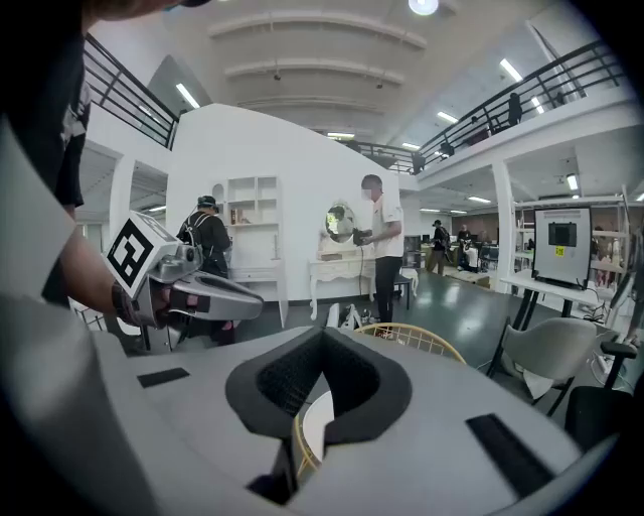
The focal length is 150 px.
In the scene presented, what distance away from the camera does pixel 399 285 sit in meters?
2.384

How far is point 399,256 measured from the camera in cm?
131.8

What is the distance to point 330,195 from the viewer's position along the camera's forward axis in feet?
7.014

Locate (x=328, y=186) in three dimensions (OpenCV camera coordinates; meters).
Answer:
(0.062, -0.976, 2.124)

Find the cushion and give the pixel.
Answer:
(313, 426)

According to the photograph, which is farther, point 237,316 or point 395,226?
point 395,226

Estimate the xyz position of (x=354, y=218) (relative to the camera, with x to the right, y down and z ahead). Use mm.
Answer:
(451, -532, 2216)

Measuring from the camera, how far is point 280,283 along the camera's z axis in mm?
1787

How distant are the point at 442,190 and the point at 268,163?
4891 millimetres

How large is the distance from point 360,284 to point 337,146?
2.191 metres

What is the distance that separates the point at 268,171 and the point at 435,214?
702.6cm

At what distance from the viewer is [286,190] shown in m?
2.031

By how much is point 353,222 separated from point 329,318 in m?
1.447

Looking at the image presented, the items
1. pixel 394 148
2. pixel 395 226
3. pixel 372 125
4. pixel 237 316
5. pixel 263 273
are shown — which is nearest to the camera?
pixel 237 316

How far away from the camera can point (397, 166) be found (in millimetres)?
4066

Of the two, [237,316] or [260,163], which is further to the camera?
[260,163]

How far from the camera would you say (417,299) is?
7.366 ft

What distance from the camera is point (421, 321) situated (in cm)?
161.7
